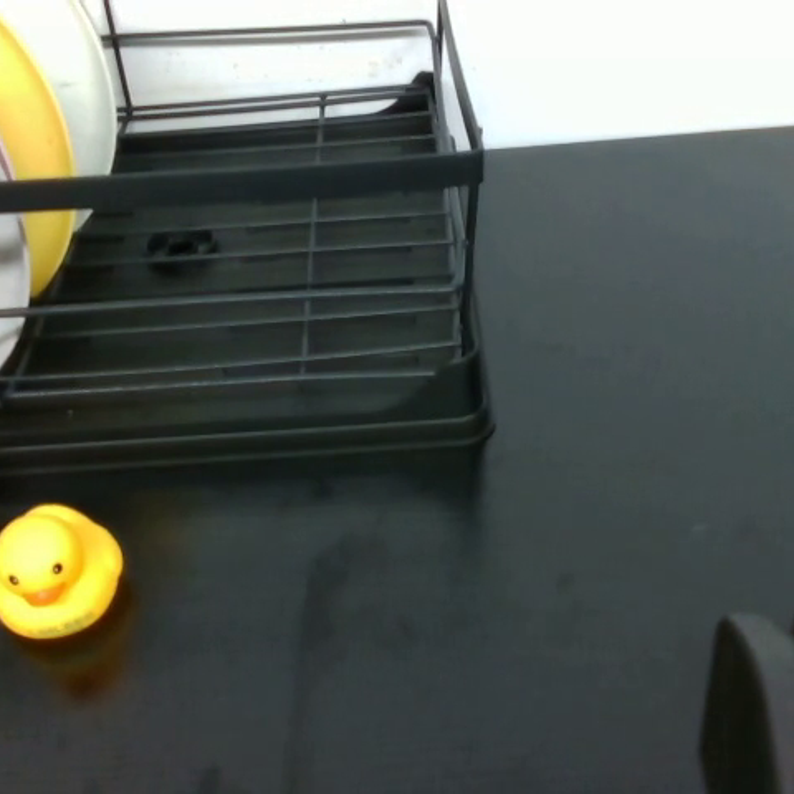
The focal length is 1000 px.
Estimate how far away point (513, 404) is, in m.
0.458
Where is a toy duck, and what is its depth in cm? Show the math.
Location: (53, 571)
Endpoints: (32, 637), (74, 510)
Size in pixels = √((74 - 32)² + (637 - 510)²) = 134 px
Actual size ≈ 4.8 cm
Depth = focal length · actual size / size in pixels = 1000 · 4.8 / 134 = 35.8 cm
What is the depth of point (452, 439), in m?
0.441
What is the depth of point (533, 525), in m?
0.402
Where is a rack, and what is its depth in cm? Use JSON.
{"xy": [260, 296], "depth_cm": 47.2}
